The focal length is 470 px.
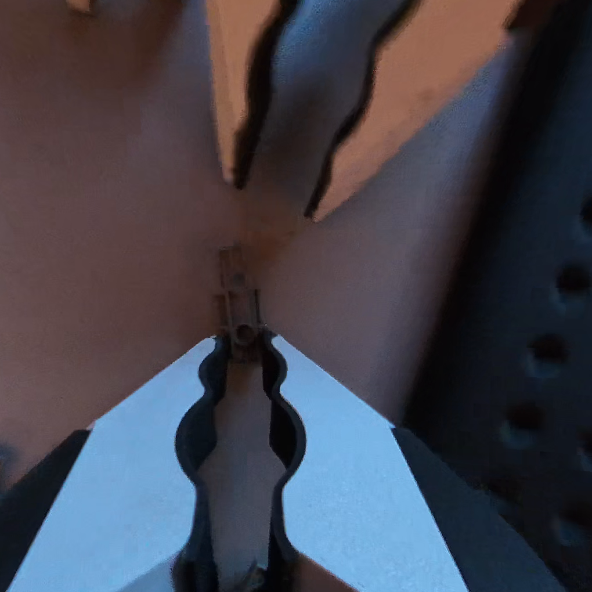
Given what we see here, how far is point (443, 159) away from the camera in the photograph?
17.7cm

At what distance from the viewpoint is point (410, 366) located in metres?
0.162

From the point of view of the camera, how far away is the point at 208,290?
0.159m

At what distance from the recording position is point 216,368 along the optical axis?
119mm

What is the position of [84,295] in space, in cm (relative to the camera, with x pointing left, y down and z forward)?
(7.2, 0.2, 15.4)

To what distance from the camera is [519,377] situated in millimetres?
143

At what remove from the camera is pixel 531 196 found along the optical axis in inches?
6.15

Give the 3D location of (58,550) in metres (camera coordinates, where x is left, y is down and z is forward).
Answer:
(0.036, 0.039, 0.062)

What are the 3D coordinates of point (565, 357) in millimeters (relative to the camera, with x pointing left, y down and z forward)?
(-78, 21, 146)

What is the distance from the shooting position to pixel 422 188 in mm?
174

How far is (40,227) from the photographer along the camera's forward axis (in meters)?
0.157

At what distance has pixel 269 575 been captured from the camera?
0.447ft
